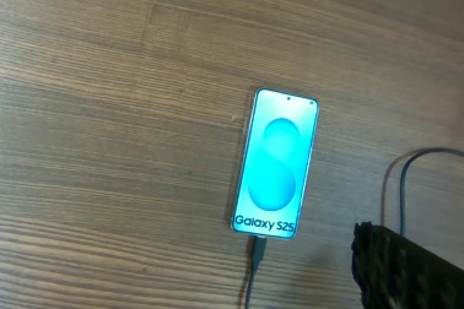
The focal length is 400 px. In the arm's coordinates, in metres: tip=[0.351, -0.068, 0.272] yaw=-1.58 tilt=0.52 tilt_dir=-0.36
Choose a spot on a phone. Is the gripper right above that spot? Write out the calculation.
Phone: pixel (275, 164)
Where the gripper would land: (116, 147)
Gap right in the image ≈ 0.158 m
Gap up in the image ≈ -0.019 m
Image right, in the arm's axes = (cos(yaw), sin(yaw)) = (cos(-1.58), sin(-1.58)) = (-0.009, -1.000)
Image up, in the arm's axes = (-sin(yaw), cos(yaw)) = (1.000, -0.009)
Move = gap right × image right + gap up × image up = 0.158 × (-0.009, -1.000) + (-0.019) × (1.000, -0.009) = (-0.020, -0.158) m
New position = tip + move = (0.351, -0.068) + (-0.020, -0.158) = (0.331, -0.226) m
Length of the move = √((-0.020)² + (-0.158)²) = 0.159 m
Lined up (within 0.02 m)? 0.159 ≥ 0.02, so no
